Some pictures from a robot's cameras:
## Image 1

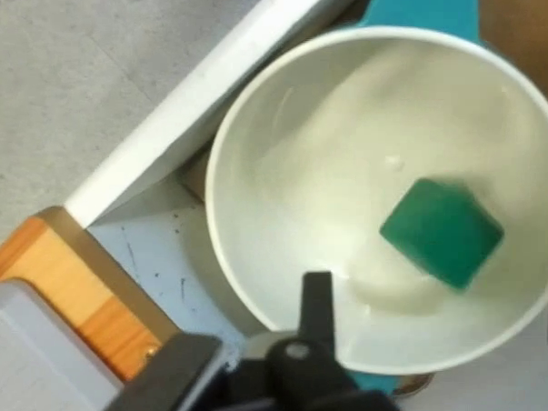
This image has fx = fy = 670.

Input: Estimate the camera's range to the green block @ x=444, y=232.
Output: Approx. 25.2 centimetres
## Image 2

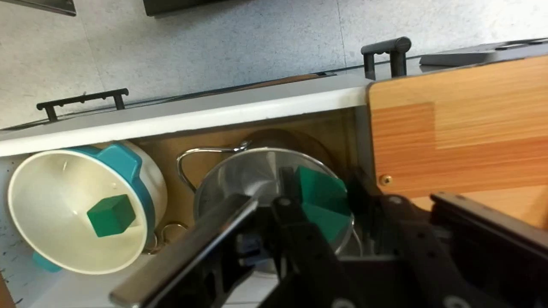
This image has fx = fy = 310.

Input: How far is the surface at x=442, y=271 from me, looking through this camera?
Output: Approx. 7.9 centimetres
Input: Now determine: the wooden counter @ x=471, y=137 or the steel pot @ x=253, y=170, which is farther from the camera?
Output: The steel pot
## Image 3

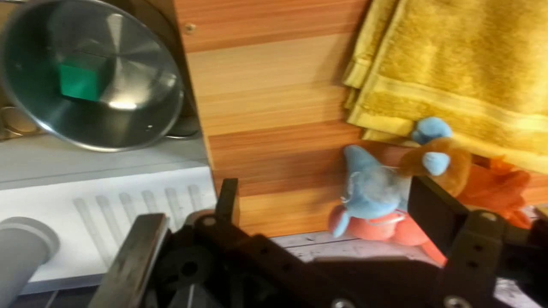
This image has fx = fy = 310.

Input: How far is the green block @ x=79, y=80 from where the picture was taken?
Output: Approx. 26.9 centimetres
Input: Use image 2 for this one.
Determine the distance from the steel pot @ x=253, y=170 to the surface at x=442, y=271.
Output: Approx. 18.2 centimetres
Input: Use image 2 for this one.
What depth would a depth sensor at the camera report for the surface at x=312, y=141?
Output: Approx. 28.4 centimetres
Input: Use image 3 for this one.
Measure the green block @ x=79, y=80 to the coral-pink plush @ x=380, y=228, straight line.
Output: Approx. 27.7 centimetres
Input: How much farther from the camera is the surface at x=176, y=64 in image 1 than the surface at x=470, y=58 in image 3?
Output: 63.0 centimetres
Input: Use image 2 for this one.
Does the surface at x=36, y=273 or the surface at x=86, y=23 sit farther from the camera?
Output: The surface at x=86, y=23
